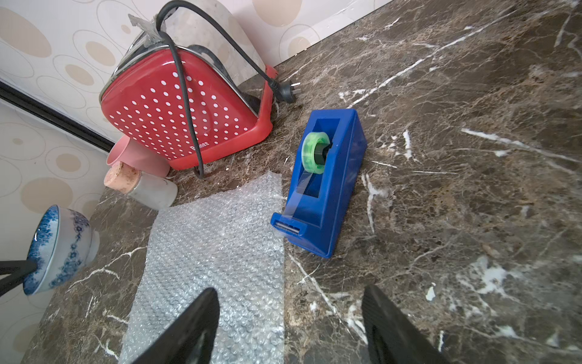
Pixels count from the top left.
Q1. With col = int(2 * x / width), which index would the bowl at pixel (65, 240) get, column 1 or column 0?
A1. column 0

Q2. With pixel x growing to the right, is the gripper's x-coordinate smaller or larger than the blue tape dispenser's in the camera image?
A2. smaller

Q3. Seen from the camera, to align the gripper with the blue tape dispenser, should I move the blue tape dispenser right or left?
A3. left

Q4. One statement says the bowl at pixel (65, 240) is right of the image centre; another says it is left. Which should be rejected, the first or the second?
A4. the first

